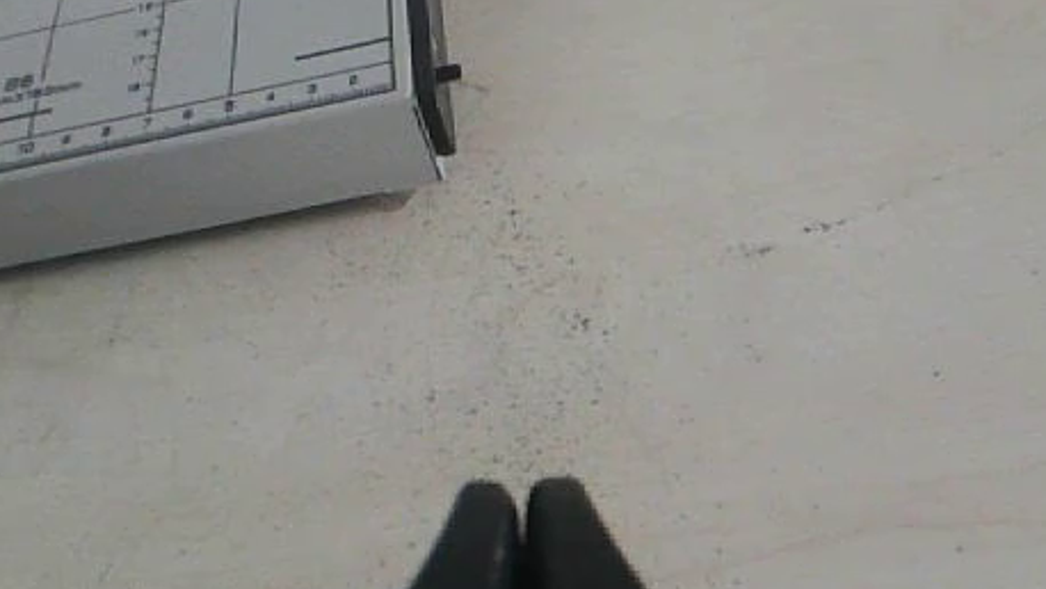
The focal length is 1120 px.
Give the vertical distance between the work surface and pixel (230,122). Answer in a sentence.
It's 0.037 metres up.
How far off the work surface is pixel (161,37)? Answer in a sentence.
Its height is 0.037 metres.
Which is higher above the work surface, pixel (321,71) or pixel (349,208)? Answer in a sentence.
It's pixel (321,71).
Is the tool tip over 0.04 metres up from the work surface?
yes
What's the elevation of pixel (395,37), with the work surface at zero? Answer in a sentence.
It's 0.037 metres up.
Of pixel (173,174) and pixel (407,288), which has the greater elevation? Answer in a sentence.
It's pixel (173,174).
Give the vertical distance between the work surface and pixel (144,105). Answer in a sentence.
Its height is 0.037 metres.
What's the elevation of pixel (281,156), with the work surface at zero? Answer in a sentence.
Its height is 0.026 metres.
